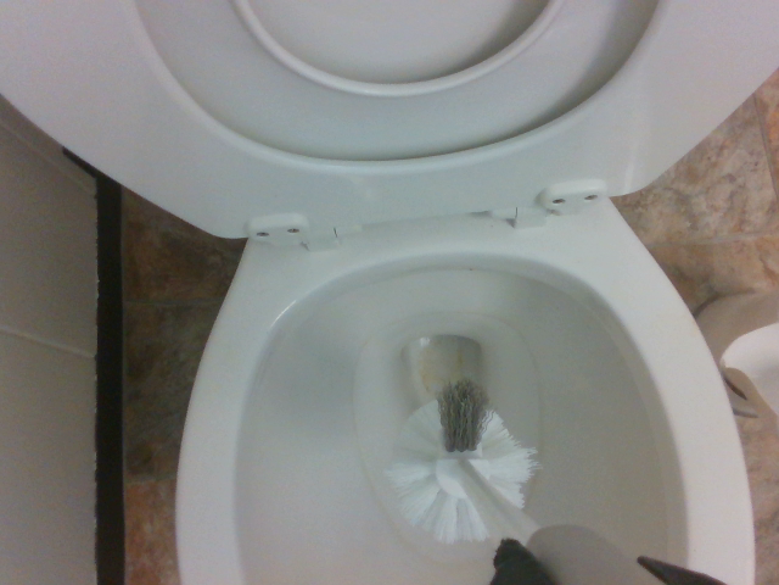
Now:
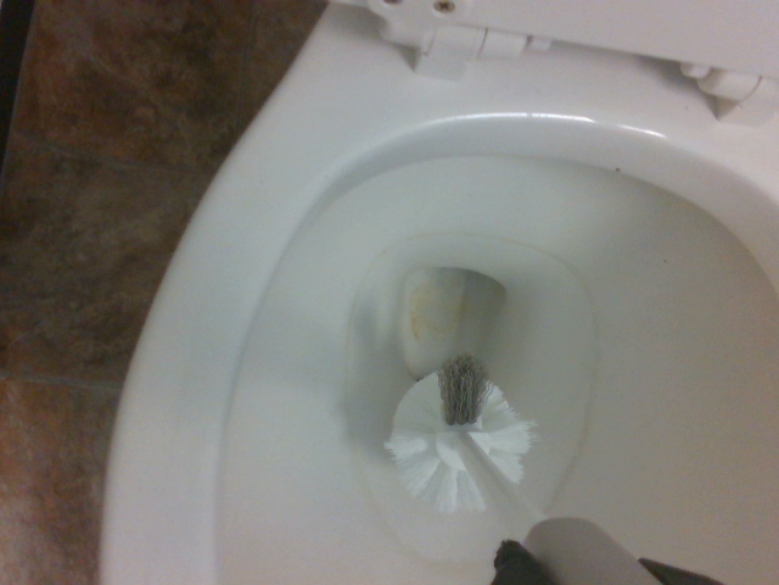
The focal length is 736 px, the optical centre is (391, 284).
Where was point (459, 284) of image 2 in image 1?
[453, 342]
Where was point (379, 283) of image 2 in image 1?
[371, 363]
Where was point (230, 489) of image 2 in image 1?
[253, 532]
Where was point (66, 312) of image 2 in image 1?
hidden
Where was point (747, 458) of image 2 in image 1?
[619, 447]
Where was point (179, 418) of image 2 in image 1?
[204, 497]
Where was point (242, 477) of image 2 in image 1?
[266, 523]
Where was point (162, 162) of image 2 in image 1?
hidden
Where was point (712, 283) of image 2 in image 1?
[574, 324]
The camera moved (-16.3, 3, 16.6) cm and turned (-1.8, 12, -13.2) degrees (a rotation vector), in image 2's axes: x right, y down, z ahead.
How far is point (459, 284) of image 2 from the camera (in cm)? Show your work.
Same point in image 1: (453, 342)
Lens distortion: small
Without the rotation = (453, 342) rotated by (1.8, -12, 13.2) degrees = (287, 314)
Disparity in x = 287 - 459 = -172 px
Pixels from centre = 287 - 391 = -104 px
Depth = (focal length · move right - pixels from centre · move ahead) / disparity = (736 · (-16.3) - (-104) · 16.6) / (-172) = (-11996.8 - (-1726.4)) / (-172) = -10270.4 / (-172) = 59.7 cm
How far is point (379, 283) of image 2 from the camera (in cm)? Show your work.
Same point in image 1: (371, 363)
Lens distortion: small
Without the rotation = (371, 363) rotated by (1.8, -12, 13.2) degrees = (200, 317)
Disparity in x = 200 - 379 = -179 px
Pixels from centre = 200 - 391 = -191 px
Depth = (focal length · move right - pixels from centre · move ahead) / disparity = (736 · (-16.3) - (-191) · 16.6) / (-179) = (-11996.8 - (-3170.6)) / (-179) = -8826.2 / (-179) = 49.3 cm
